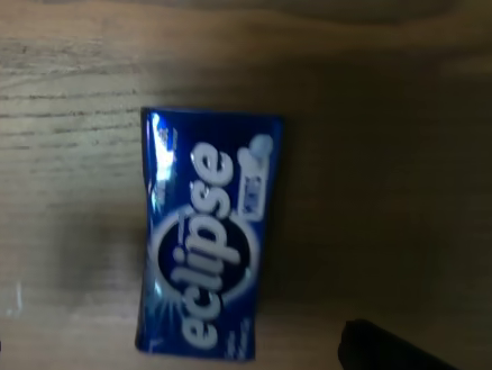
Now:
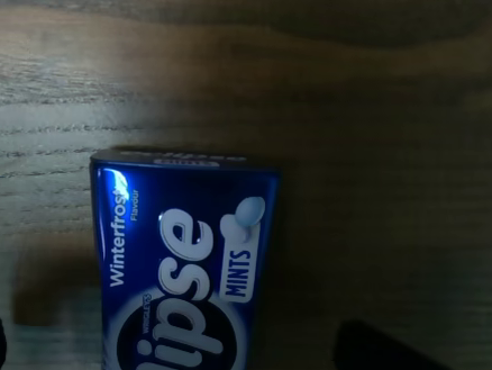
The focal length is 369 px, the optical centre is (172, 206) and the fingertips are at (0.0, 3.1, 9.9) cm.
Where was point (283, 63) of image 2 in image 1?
[289, 39]
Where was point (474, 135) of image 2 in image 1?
[450, 96]
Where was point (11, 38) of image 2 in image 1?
[80, 24]
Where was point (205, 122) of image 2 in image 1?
[226, 86]
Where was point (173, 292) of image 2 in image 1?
[202, 209]
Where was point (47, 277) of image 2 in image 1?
[102, 212]
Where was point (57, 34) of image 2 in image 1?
[114, 20]
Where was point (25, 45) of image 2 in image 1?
[90, 28]
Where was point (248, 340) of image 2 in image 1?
[260, 251]
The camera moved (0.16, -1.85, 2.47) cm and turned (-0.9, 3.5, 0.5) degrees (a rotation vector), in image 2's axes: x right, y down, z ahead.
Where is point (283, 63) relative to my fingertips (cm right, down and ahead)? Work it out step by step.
In image 1: (289, 39)
Lens distortion: small
With the camera's turn undone = (289, 39) rotated by (0.9, -3.5, -0.5) degrees = (264, 34)
Shift in y = 34 - 63 = -29 px
Pixels from centre = 34 - 206 = -172 px
Depth = (focal length × move down - pixels from centre × move ahead) / shift = (369 × (-1.85) - (-172) × 2.47) / (-29) = (-682.65 - (-424.84)) / (-29) = -257.81 / (-29) = 8.9 cm
Right of the camera = (x - centre x) × depth / focal length = (283 - 172) × 8.9 / 369 = 2.7 cm
Down from the camera = (y - centre y) × depth / focal length = (63 - 206) × 8.9 / 369 = -3.4 cm
Offset = (right, down, depth) - fingertips = (2.7, -3.4, 8.9) - (0.0, 3.1, 9.9) = (2.7, -6.5, -1.0) cm
If I closed now, would that point be between the fingertips? no
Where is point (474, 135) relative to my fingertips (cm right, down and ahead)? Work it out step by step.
In image 1: (450, 96)
Lens distortion: small
With the camera's turn undone = (450, 96) rotated by (0.9, -3.5, -0.5) degrees = (416, 92)
Shift in x = 416 - 474 = -58 px
Pixels from centre = 416 - 172 = 244 px
Depth = (focal length × move right - pixels from centre × move ahead) / shift = (369 × 0.16 - 244 × 2.47) / (-58) = (59.04 - 602.68) / (-58) = -543.64 / (-58) = 9.4 cm
Right of the camera = (x - centre x) × depth / focal length = (474 - 172) × 9.4 / 369 = 7.7 cm
Down from the camera = (y - centre y) × depth / focal length = (135 - 206) × 9.4 / 369 = -1.8 cm
Offset = (right, down, depth) - fingertips = (7.7, -1.8, 9.4) - (0.0, 3.1, 9.9) = (7.7, -4.9, -0.5) cm
If I closed now, would that point be between the fingertips? no
